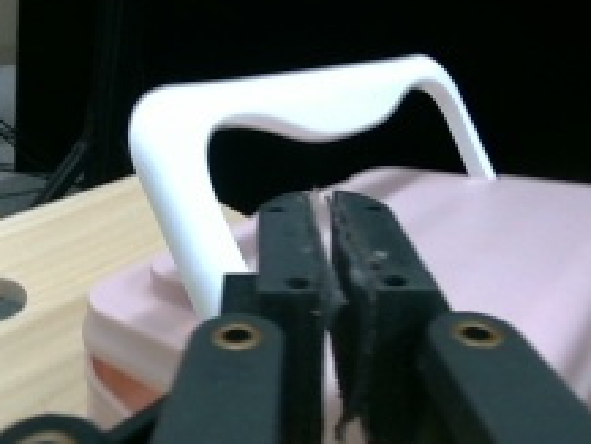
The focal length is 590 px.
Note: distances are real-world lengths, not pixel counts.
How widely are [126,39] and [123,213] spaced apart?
3.027 ft

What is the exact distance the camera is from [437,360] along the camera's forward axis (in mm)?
67

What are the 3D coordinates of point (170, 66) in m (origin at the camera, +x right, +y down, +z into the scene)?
(-0.301, -0.373, 1.393)

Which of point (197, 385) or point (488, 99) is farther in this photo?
point (488, 99)

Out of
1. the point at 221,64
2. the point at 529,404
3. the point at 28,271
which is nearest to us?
the point at 529,404

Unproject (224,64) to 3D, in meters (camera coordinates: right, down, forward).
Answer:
(-0.156, -0.349, 1.284)

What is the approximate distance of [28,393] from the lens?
0.343 m

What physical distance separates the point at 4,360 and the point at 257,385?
35.2cm

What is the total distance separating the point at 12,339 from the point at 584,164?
2.790ft

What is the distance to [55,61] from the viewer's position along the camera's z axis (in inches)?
52.85

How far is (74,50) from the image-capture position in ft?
4.426

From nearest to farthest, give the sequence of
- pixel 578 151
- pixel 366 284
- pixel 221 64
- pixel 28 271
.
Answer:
1. pixel 366 284
2. pixel 28 271
3. pixel 578 151
4. pixel 221 64

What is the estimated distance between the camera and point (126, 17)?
4.270 ft

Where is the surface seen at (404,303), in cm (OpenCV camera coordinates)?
(1.4, 1.1, 7.8)

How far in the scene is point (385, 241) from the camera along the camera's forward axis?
93 millimetres

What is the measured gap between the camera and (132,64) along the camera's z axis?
4.507ft

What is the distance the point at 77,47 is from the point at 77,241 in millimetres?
1018

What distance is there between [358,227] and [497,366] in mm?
39

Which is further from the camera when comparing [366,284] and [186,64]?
[186,64]

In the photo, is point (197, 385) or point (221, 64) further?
point (221, 64)

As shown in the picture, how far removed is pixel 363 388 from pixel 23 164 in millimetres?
1560

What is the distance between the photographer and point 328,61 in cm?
113.1

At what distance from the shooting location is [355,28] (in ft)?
3.535
